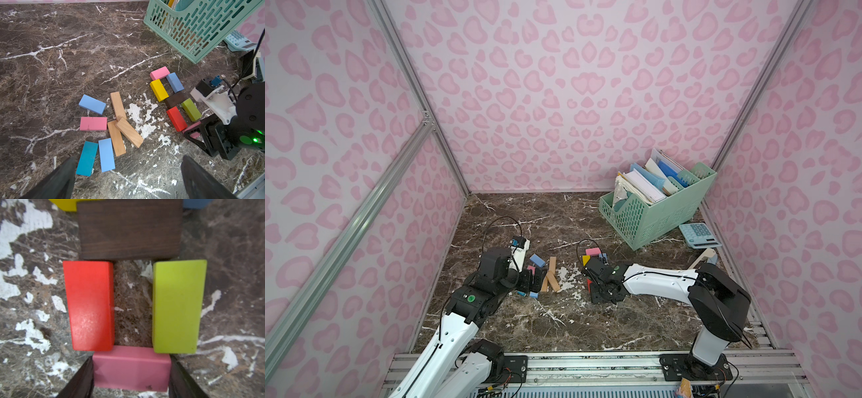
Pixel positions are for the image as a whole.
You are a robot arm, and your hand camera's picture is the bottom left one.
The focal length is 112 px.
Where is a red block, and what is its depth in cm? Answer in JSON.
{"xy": [89, 305], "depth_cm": 7.5}
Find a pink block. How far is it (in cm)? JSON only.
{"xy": [131, 364], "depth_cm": 8.3}
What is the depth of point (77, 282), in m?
0.072
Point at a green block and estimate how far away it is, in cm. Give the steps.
Pixel: (177, 305)
Edge pixels: (152, 306), (202, 306)
Apparent size = 202 - 152 = 50 px
True size ≈ 3.1 cm
Depth = focal length · true size / apparent size = 112 · 3.1 / 50 = 6.9 cm
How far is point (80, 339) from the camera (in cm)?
8.1
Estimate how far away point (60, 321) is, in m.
0.097
